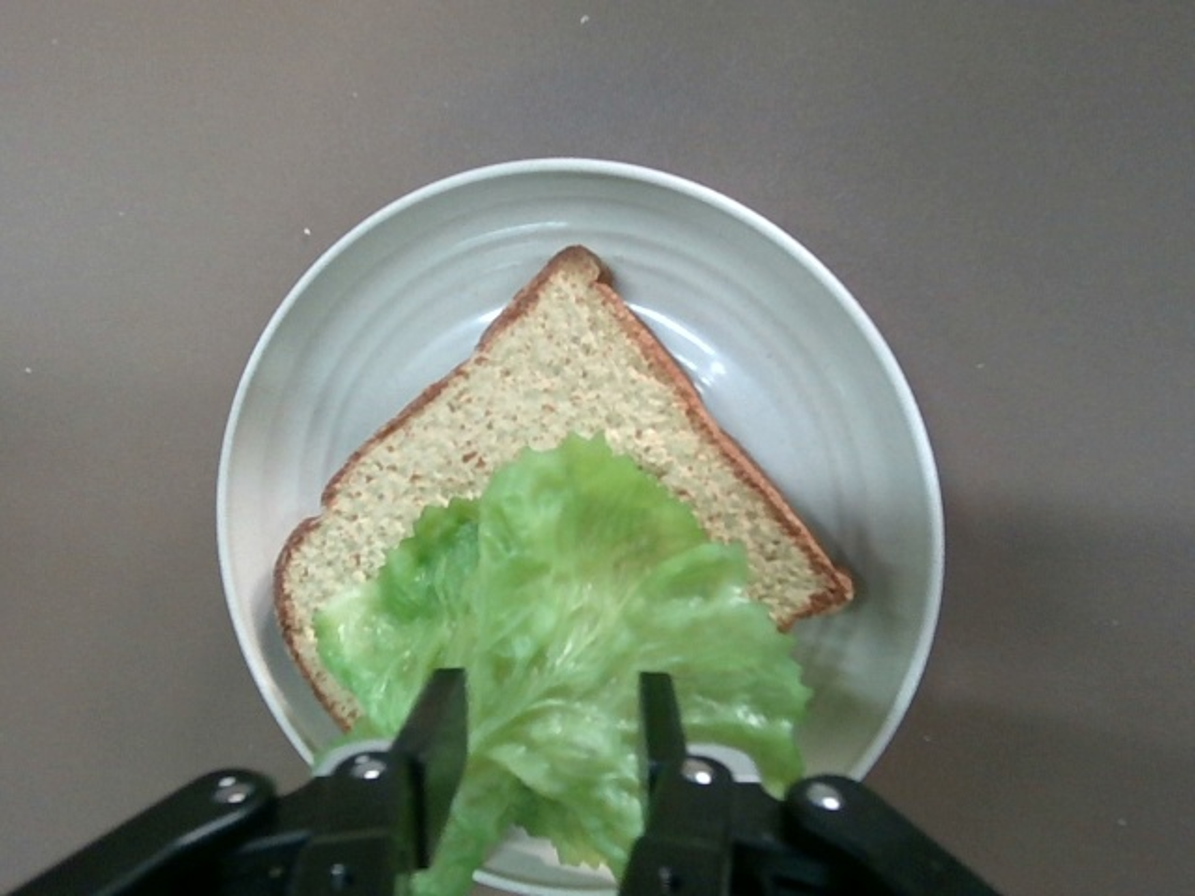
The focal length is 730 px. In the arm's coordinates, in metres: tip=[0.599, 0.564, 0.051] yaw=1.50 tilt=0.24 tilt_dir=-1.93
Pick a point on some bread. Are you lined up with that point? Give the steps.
Bread: at (566, 363)
Spot straight below the gripper: (555, 713)
Offset right in the picture ≈ -0.005 m
Offset up in the picture ≈ 0.082 m
Picture right, in the arm's axes = (cos(yaw), sin(yaw)) = (cos(1.50), sin(1.50)) = (0.071, 0.997)
Picture up, in the arm's axes = (-sin(yaw), cos(yaw)) = (-0.997, 0.071)
Move = offset right × picture right + offset up × picture up = -0.005 × (0.071, 0.997) + 0.082 × (-0.997, 0.071) = (-0.082, 0.001) m
Target = tip + move = (0.599, 0.564) + (-0.082, 0.001) = (0.517, 0.565) m
Length of the move = √((-0.082)² + 0.001²) = 0.082 m
Lined up (within 0.02 m)? 0.082 ≥ 0.02, so no
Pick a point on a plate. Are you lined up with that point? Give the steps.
Plate: at (790, 364)
Spot straight below the gripper: (555, 713)
Offset right in the picture ≈ 0.053 m
Offset up in the picture ≈ 0.080 m
Picture right, in the arm's axes = (cos(yaw), sin(yaw)) = (cos(1.50), sin(1.50)) = (0.071, 0.997)
Picture up, in the arm's axes = (-sin(yaw), cos(yaw)) = (-0.997, 0.071)
Move = offset right × picture right + offset up × picture up = 0.053 × (0.071, 0.997) + 0.080 × (-0.997, 0.071) = (-0.076, 0.059) m
Target = tip + move = (0.599, 0.564) + (-0.076, 0.059) = (0.523, 0.623) m
Length of the move = √((-0.076)² + 0.059²) = 0.096 m
Lined up (within 0.02 m)? 0.096 ≥ 0.02, so no
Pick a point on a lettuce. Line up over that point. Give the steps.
Lettuce: at (574, 579)
Spot straight below the gripper: (555, 713)
Offset right in the picture ≈ 0.003 m
Offset up in the picture ≈ 0.029 m
Picture right, in the arm's axes = (cos(yaw), sin(yaw)) = (cos(1.50), sin(1.50)) = (0.071, 0.997)
Picture up, in the arm's axes = (-sin(yaw), cos(yaw)) = (-0.997, 0.071)
Move = offset right × picture right + offset up × picture up = 0.003 × (0.071, 0.997) + 0.029 × (-0.997, 0.071) = (-0.029, 0.005) m
Target = tip + move = (0.599, 0.564) + (-0.029, 0.005) = (0.570, 0.569) m
Length of the move = √((-0.029)² + 0.005²) = 0.029 m
Lined up to begin with (within 0.02 m)? 0.029 ≥ 0.02, so no
